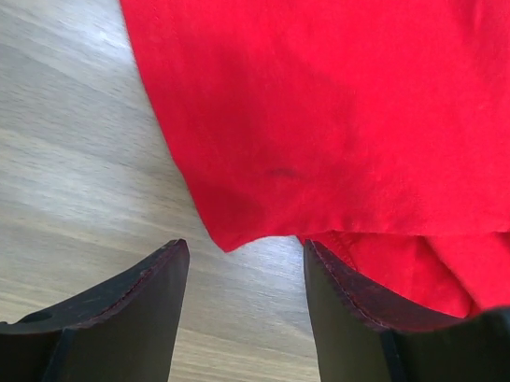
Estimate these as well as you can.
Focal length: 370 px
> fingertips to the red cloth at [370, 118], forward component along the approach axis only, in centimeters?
5.7 cm
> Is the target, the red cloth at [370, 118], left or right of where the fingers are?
Right
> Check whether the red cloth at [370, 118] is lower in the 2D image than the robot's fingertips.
No
